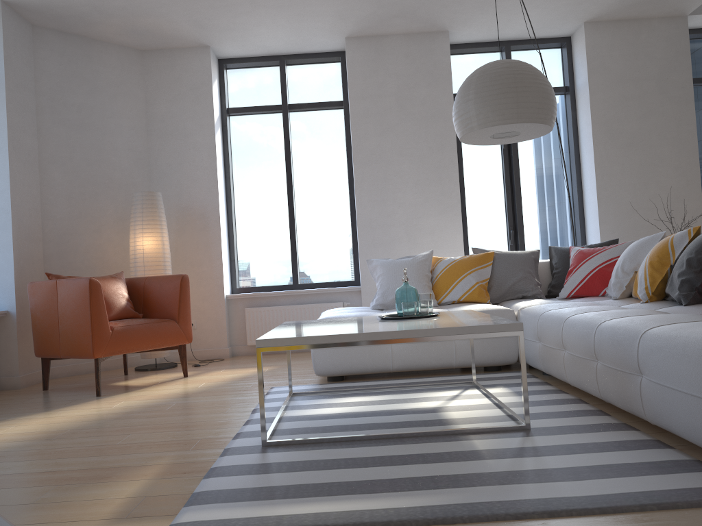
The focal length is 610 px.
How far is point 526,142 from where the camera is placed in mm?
6280

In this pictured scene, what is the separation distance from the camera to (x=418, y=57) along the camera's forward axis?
5839 mm

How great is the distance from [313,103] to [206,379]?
312 cm

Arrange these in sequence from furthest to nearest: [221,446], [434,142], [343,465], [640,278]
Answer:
[434,142] → [640,278] → [221,446] → [343,465]

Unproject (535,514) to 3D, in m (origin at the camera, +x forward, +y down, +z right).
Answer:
(1.62, 0.67, 0.49)

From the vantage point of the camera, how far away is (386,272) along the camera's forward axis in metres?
4.67

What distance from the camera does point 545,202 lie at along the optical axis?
626 centimetres

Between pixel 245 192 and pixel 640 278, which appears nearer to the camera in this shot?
pixel 640 278

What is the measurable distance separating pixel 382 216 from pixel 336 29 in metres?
1.79

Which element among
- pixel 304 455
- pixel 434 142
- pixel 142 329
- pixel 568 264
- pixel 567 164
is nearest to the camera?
pixel 304 455

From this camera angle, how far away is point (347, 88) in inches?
243

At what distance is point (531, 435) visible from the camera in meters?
2.37

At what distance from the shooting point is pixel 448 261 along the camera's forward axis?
4694 mm

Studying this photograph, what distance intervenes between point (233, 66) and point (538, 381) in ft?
14.8

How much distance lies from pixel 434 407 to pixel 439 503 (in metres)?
1.27

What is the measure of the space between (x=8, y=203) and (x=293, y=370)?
8.29 ft

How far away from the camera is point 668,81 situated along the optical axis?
5.83 metres

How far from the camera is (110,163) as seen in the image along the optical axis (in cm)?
555

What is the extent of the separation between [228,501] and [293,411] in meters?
1.25

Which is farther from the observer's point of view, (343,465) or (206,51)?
(206,51)

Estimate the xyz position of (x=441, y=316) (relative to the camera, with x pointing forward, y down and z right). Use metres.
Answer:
(3.12, 0.28, 0.46)

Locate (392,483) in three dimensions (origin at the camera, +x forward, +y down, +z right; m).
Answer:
(1.91, 0.70, 0.13)

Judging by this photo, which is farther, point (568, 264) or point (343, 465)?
point (568, 264)
